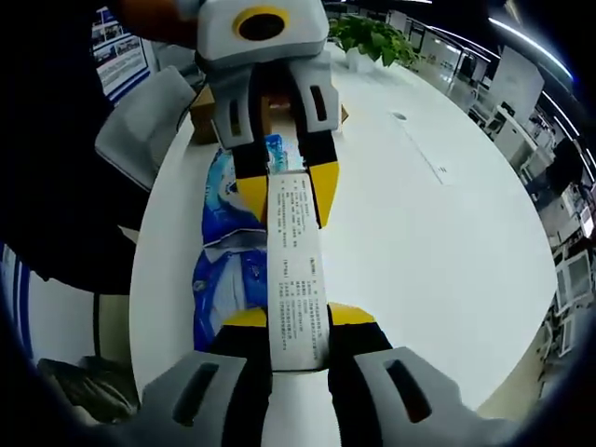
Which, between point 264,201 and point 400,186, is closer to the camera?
point 264,201

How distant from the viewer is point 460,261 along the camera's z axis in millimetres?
229

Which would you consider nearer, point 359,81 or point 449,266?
point 449,266

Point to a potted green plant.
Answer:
[372,39]

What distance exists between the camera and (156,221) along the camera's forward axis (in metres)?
0.258

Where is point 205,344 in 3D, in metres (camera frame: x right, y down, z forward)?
(-0.086, 0.115, 0.139)

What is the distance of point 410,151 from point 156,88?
67.7 centimetres

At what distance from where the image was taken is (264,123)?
0.337m

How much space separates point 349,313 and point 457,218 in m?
0.324

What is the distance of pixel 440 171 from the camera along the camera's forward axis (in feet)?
1.088

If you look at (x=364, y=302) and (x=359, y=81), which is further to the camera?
(x=359, y=81)

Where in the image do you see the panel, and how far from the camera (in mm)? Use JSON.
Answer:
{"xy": [296, 270], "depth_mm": 95}

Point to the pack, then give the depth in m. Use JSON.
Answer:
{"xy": [228, 261], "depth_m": 0.180}

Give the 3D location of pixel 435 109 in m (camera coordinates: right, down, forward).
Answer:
(0.529, -0.429, 0.530)

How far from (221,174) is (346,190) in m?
0.189

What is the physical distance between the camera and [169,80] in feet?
1.264

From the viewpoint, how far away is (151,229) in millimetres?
250

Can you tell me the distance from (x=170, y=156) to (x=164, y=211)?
5.96 inches

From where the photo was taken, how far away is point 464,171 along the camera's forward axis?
0.342 meters

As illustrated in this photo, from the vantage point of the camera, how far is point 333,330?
76 millimetres
